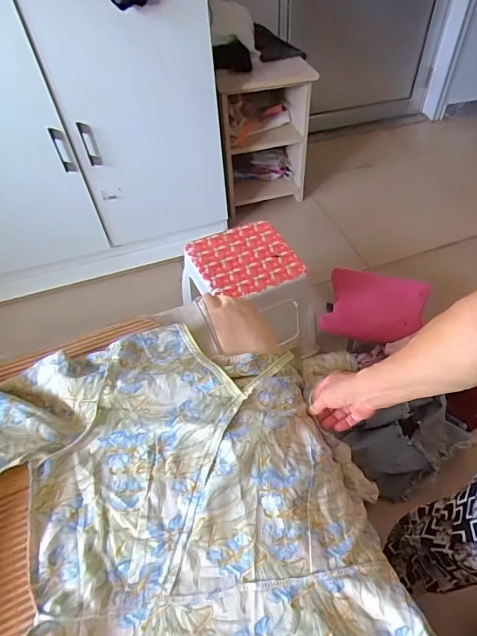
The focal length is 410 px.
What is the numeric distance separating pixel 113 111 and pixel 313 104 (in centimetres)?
110.5

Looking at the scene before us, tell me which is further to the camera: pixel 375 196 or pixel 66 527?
pixel 375 196

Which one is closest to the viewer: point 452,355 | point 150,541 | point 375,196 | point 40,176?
point 452,355

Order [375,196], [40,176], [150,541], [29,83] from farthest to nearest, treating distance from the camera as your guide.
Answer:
[375,196] → [40,176] → [29,83] → [150,541]

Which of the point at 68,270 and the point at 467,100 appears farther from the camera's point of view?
the point at 467,100

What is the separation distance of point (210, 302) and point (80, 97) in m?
0.75

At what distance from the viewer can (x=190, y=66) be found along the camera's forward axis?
1.19 meters

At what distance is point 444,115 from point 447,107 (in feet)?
0.13

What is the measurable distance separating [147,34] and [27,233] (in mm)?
658

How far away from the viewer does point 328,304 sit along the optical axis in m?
1.29

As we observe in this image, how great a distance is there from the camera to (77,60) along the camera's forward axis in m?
1.05

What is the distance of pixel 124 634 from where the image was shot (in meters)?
0.40

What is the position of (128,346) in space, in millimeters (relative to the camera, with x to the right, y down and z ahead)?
(-144, 42, 597)

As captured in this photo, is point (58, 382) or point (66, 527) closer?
point (66, 527)

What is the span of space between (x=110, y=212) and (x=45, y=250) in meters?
0.24

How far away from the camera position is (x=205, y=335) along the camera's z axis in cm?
63.5

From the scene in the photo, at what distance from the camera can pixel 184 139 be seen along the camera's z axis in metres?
1.33

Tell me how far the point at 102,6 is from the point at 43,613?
1.11m

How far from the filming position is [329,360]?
0.69 meters

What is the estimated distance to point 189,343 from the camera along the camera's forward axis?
613 millimetres

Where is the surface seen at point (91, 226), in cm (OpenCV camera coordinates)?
(-43.9, -28.0, 138.2)

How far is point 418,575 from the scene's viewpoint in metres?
0.66

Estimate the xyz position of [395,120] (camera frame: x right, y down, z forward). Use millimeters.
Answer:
(817, -1001, 2025)
